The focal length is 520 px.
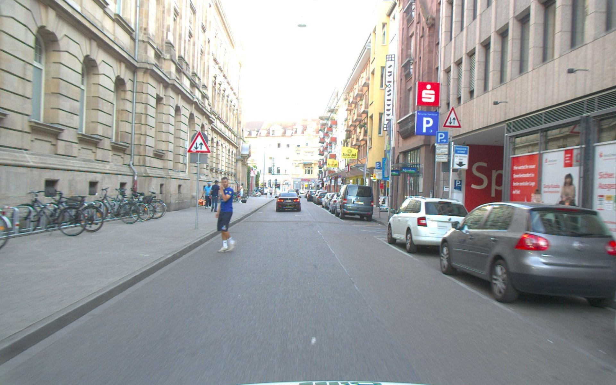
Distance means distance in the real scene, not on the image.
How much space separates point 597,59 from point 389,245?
7.20 meters

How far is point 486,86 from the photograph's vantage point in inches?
869

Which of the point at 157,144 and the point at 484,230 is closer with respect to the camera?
the point at 484,230

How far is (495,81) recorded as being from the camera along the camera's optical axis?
20470 mm

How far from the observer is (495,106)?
20.1m

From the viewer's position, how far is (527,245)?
7.25 metres

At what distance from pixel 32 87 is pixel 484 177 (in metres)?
21.3

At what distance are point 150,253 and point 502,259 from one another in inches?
273

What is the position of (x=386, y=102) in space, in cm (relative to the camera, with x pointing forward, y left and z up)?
(4019, -567, 641)

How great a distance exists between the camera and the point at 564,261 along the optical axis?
7.23 metres

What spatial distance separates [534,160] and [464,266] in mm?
8979

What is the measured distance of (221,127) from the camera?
54.5 metres

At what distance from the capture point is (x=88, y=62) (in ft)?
63.6

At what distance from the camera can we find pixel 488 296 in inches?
314

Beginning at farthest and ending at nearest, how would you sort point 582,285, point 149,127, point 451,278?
point 149,127 → point 451,278 → point 582,285

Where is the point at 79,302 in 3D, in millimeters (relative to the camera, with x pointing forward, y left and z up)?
(6318, 2849, -1311)

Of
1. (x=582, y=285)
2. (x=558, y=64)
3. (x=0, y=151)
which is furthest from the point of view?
(x=558, y=64)

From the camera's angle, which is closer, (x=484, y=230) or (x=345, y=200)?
(x=484, y=230)

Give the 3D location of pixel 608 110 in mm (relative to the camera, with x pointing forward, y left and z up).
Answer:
(12864, -7327, 1859)

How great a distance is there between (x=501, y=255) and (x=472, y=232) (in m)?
1.19

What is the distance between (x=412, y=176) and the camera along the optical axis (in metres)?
33.2

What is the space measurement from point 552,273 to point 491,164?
2113cm

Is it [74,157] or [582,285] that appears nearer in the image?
[582,285]
